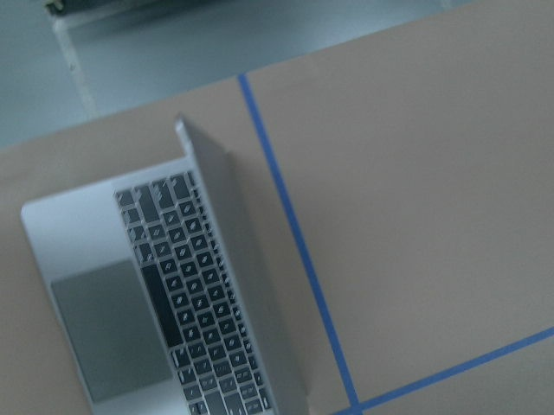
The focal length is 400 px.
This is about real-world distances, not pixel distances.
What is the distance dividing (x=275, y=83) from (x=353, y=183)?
140 millimetres

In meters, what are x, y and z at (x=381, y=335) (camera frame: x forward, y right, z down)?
(0.461, 0.120, 0.146)

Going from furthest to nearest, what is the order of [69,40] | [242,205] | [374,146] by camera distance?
[69,40] → [374,146] → [242,205]

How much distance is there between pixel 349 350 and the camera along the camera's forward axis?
45.8cm

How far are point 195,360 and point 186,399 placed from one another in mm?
43

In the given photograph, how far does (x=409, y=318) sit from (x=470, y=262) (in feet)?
0.318

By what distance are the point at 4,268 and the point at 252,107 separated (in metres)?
0.311

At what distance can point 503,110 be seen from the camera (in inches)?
18.17

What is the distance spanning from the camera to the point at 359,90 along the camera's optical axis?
0.447 m

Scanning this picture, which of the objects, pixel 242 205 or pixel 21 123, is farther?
pixel 21 123

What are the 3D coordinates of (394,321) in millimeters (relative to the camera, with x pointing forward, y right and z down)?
(461, 135, 129)

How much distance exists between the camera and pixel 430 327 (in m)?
0.465

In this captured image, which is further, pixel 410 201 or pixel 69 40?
pixel 69 40

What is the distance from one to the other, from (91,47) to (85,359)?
3.550ft

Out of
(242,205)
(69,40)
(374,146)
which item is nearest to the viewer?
(242,205)

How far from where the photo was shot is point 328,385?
1.501 ft

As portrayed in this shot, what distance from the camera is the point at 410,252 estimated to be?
46.0 cm

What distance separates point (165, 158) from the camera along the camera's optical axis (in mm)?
430

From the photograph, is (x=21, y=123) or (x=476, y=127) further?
(x=21, y=123)

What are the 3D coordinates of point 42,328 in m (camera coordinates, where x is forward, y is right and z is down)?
(0.422, -0.247, 0.126)

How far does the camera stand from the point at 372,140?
1.479ft

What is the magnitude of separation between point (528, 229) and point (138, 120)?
0.459 m

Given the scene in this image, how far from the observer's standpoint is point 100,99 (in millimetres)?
1226
